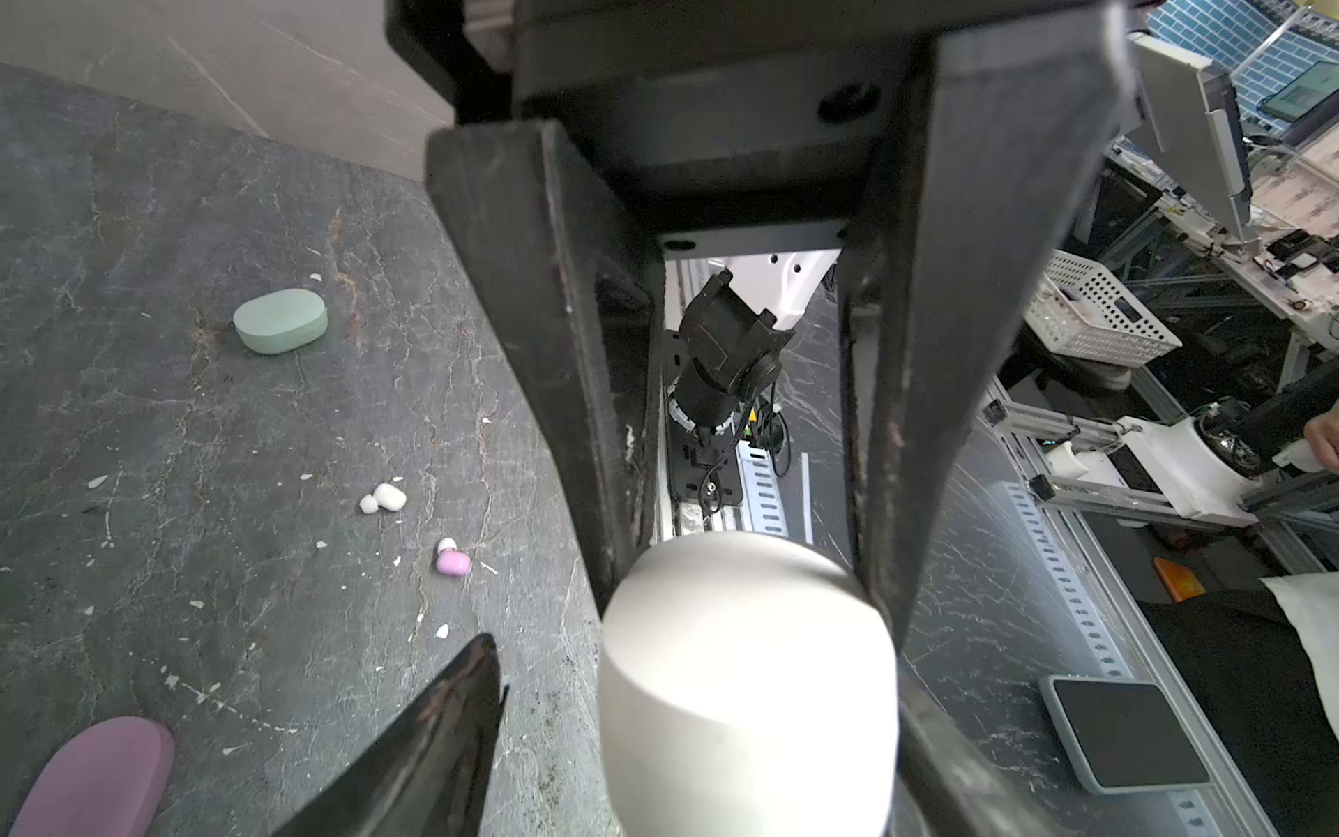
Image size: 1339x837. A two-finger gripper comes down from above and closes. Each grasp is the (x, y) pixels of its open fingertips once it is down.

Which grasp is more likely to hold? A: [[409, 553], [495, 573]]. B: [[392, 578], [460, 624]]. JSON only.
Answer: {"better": "A", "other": "misses"}

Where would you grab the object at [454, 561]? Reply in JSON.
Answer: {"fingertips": [[418, 542], [485, 582]]}

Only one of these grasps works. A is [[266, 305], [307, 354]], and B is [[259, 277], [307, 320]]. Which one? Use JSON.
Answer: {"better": "A", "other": "finger_hits_object"}

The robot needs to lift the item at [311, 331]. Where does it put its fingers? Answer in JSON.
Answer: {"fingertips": [[225, 353], [335, 303]]}

